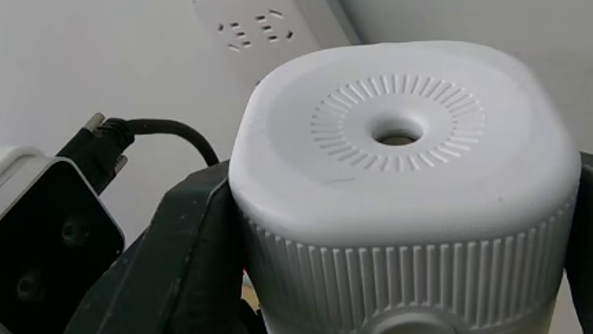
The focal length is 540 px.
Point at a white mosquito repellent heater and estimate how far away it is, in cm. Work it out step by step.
Location: (405, 173)
Edge pixels: (245, 217), (570, 217)
Apparent size = 570 - 245 = 325 px
Physical size ≈ 4.7 cm
Depth = focal length · physical size / apparent size = 540 · 4.7 / 325 = 7.8 cm
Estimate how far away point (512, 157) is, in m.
0.080
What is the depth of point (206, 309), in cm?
7.1
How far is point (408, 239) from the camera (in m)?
0.072
